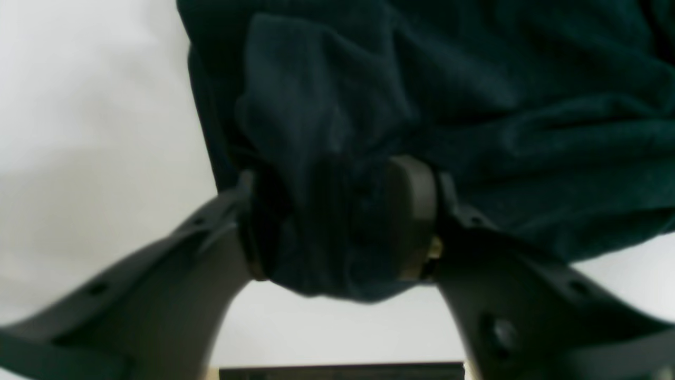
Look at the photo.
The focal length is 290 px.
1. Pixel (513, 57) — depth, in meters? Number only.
0.134
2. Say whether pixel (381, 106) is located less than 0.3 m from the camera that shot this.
yep
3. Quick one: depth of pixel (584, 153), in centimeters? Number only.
13.3
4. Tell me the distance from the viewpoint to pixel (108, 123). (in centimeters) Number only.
16.8
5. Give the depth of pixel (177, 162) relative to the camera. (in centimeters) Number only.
17.2
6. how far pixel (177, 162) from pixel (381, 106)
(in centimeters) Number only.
12.7
